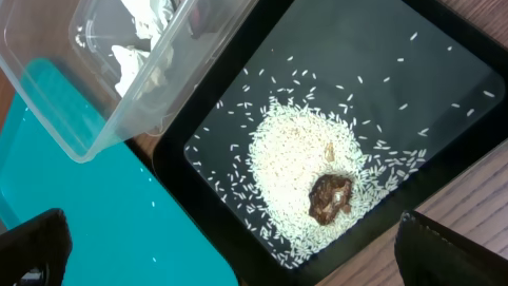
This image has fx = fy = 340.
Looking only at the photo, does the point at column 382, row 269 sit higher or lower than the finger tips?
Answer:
lower
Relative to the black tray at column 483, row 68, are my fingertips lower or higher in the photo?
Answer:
lower
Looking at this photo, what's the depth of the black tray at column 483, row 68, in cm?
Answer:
approximately 23.8cm
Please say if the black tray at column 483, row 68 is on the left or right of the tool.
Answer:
right
